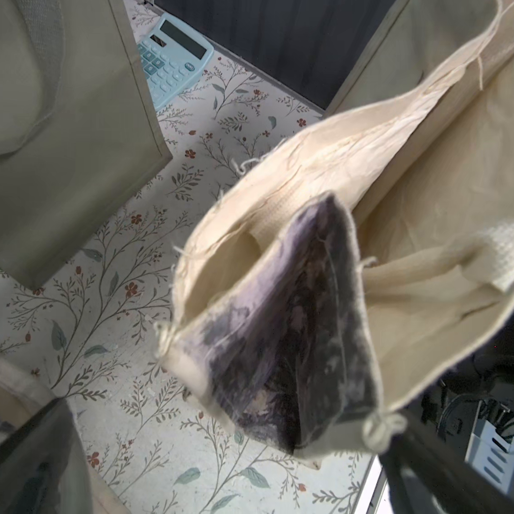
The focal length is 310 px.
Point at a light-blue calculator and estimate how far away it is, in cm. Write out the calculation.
Position in the image: (174, 50)
Opposite edges: (141, 41), (193, 84)
Span in the image = √((193 - 141)² + (84 - 41)²) = 67 px
Real span ≈ 11.8 cm
Distance from the camera = focal length · real span / span in the image = 310 · 11.8 / 67 = 54.6 cm
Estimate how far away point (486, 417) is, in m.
0.336
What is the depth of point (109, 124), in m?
0.335
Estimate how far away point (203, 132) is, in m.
0.484
